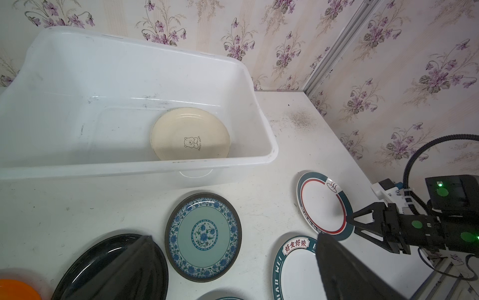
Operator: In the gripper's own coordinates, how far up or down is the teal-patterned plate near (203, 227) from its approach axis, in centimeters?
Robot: 20.7 cm down
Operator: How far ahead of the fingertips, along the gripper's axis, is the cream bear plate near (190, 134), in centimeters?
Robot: about 34.6 cm
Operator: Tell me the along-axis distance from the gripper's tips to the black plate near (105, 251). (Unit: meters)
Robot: about 0.110 m
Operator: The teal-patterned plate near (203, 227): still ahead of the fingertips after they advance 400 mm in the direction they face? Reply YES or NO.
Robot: NO
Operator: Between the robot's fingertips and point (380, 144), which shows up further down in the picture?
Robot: the robot's fingertips
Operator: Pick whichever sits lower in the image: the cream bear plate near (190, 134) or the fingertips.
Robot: the fingertips
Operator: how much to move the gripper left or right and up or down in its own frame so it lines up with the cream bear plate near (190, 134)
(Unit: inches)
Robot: 4.8 in to the left; 3.3 in down
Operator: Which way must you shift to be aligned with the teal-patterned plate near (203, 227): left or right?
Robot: left
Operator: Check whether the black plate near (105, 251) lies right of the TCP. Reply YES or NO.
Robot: NO
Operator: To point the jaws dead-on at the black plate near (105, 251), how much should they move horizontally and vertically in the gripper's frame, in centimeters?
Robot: 21.4 cm to the left; 17.6 cm down
